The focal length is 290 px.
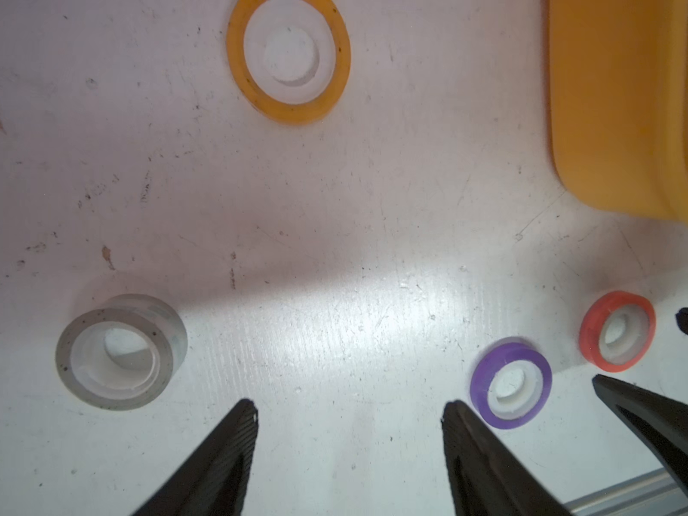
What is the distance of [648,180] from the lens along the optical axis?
11.3cm

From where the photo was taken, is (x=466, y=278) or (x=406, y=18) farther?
(x=466, y=278)

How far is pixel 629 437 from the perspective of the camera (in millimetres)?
217

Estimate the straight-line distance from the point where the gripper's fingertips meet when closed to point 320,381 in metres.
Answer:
0.074

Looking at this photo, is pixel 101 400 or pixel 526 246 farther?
pixel 526 246

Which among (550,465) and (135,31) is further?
(550,465)

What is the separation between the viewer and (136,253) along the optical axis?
0.454 feet

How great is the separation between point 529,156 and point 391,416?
0.537 feet

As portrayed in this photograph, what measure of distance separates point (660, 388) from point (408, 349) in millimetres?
206

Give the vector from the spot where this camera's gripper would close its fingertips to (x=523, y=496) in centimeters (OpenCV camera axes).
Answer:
(3.6, -0.4, -3.7)

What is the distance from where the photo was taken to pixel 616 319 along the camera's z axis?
0.190 m

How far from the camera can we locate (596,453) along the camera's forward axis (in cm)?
21.4

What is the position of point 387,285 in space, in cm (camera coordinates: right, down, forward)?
(2.4, 1.4, 16.2)

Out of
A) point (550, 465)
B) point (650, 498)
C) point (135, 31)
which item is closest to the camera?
point (135, 31)

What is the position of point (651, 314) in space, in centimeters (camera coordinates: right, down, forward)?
(20.3, 3.5, 18.8)

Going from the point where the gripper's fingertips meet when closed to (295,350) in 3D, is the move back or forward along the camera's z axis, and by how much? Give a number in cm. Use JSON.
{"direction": "forward", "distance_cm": 6.5}

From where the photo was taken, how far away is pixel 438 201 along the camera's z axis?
15.7 centimetres

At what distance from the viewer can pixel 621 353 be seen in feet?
0.638

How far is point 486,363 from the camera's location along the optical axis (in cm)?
18.0

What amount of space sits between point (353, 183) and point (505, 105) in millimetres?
91

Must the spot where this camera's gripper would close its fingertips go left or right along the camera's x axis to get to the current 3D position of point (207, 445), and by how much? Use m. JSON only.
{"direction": "left", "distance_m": 0.036}

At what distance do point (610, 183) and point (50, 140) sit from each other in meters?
0.248

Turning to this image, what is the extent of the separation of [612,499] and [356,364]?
9.62 inches

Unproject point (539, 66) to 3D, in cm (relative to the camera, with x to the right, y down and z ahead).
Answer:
(10.4, -9.6, 15.2)

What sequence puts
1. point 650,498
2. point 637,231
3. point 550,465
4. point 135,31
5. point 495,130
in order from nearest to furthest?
point 135,31 < point 495,130 < point 637,231 < point 550,465 < point 650,498

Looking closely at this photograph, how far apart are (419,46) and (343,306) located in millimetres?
130

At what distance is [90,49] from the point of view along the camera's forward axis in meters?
0.120
